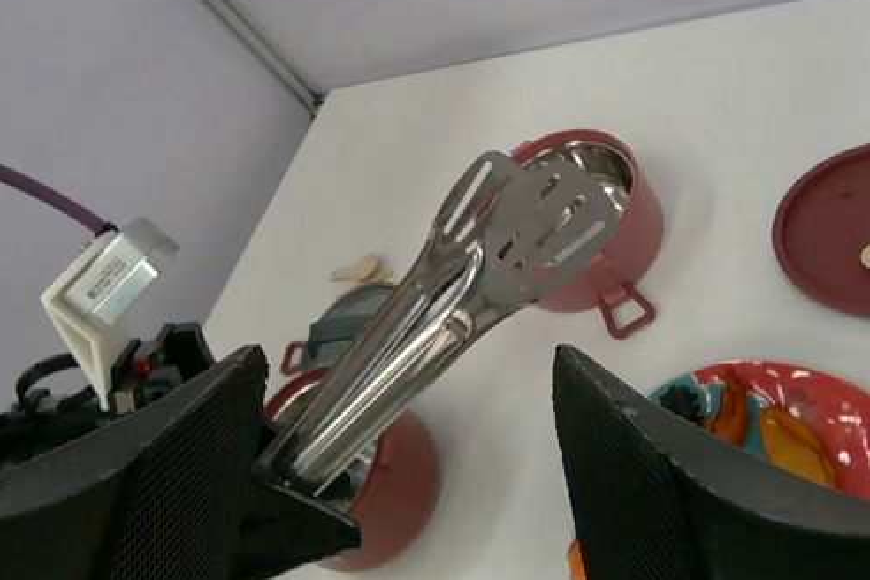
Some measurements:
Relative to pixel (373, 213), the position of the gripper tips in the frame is lower.
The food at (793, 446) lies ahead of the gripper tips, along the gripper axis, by 9.5cm.
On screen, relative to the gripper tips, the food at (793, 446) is lower.
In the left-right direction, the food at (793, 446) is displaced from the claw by 22.3cm to the right.
